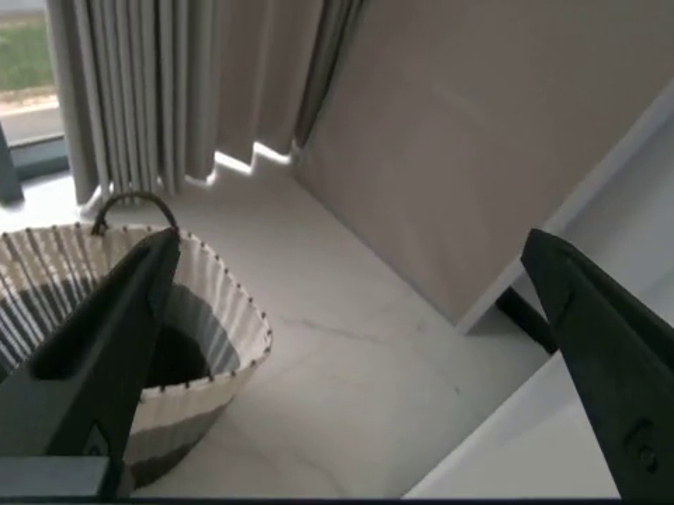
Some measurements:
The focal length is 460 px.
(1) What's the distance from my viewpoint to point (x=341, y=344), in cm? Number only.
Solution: 126.5
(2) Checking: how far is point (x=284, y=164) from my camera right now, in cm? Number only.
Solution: 168.0
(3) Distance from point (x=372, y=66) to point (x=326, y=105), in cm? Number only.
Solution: 20.8
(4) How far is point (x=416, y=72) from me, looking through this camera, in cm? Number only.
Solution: 127.7
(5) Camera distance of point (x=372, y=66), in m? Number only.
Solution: 1.364
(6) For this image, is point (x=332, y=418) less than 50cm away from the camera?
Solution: No
